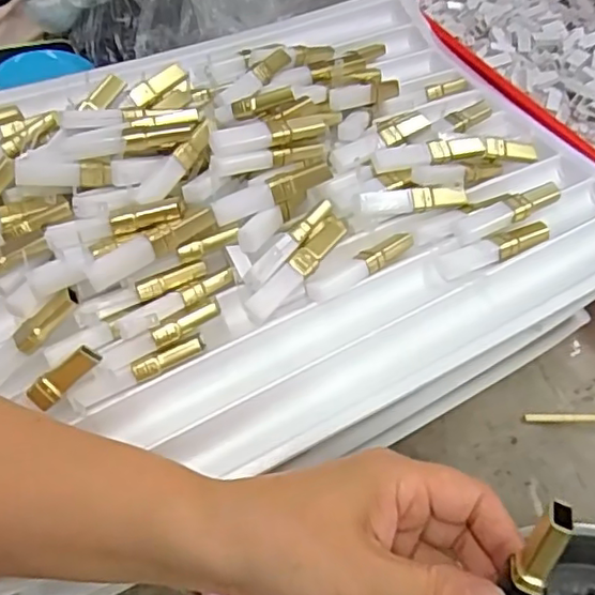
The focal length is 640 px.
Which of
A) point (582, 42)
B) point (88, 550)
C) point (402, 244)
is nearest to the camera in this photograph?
point (88, 550)

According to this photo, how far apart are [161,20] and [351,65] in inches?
8.43

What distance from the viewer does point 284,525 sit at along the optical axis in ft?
0.83

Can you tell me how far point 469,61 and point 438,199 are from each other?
179mm

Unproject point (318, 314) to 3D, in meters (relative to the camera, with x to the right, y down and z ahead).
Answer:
(0.011, 0.009, 0.360)

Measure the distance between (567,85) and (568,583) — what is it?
34.7cm

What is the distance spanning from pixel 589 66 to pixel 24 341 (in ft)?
1.48

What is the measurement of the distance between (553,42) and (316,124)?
9.89 inches

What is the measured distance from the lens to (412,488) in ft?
0.89

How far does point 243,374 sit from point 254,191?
0.353 ft

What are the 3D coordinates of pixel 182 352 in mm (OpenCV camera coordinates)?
(-62, 29, 340)

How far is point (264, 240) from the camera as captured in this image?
370 millimetres

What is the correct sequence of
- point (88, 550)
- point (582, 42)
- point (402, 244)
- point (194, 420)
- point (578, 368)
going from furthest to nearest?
point (582, 42) → point (578, 368) → point (402, 244) → point (194, 420) → point (88, 550)

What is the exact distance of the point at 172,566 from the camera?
25.8 centimetres

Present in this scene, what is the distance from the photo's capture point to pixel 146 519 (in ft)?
0.83

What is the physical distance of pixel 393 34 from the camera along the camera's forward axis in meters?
0.52

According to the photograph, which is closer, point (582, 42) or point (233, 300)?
point (233, 300)

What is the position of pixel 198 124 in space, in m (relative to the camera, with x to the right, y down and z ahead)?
(-0.060, -0.105, 0.376)

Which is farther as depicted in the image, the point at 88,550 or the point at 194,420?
the point at 194,420

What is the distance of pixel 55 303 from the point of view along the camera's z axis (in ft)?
1.11

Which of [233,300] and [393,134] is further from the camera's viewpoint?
[393,134]

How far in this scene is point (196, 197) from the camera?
1.186ft

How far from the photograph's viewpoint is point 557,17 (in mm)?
546
